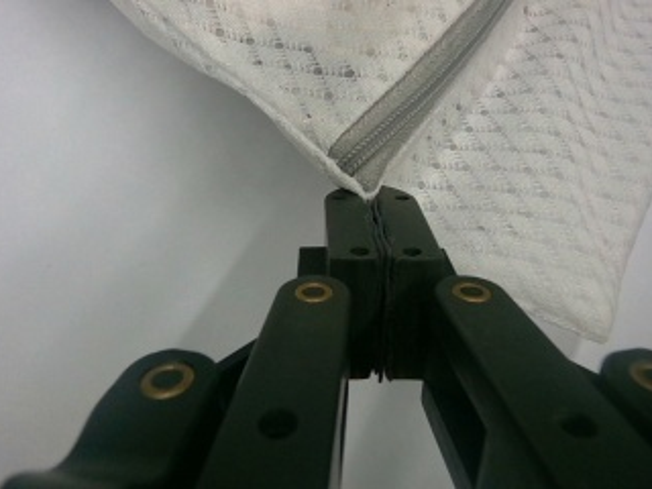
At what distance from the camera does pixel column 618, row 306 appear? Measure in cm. Pixel column 618, row 306 has a depth from the camera of 15.3 cm.
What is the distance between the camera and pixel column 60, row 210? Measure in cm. Pixel column 60, row 210 lies at roughly 13.7 cm from the camera.
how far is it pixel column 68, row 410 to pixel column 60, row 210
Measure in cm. The real-world distance between pixel column 68, row 410 and pixel column 60, row 210 is approximately 5.9 cm.
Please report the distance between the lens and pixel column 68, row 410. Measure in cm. Along the camera's viewing axis, pixel column 68, row 410 is 12.0 cm out.
